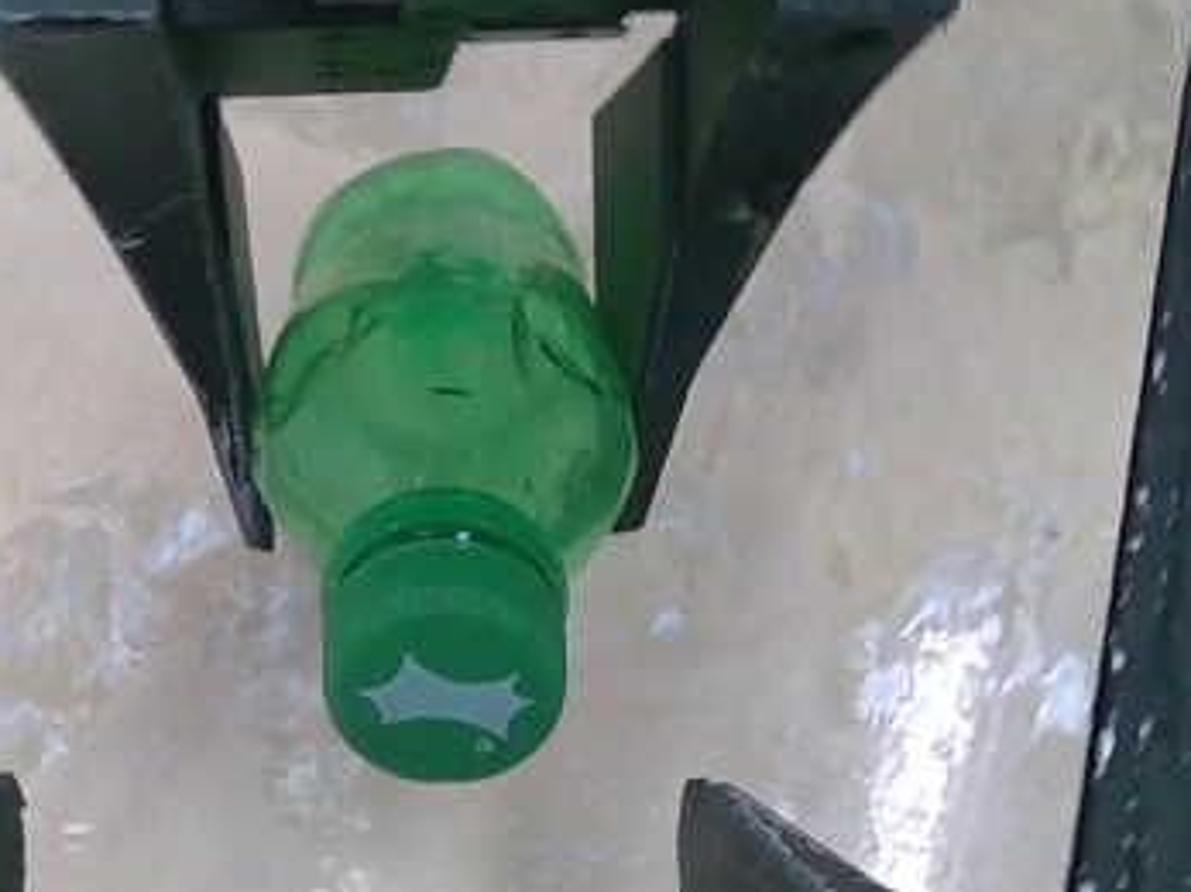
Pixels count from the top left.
Q1. Does the green cap at column 447, row 584 come in wider than 1.7cm? True or false?
A1. True.

Q2. Down or up: in the picture, where is the green cap at column 447, row 584 compared with the green bottle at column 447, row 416?
A2. Down.

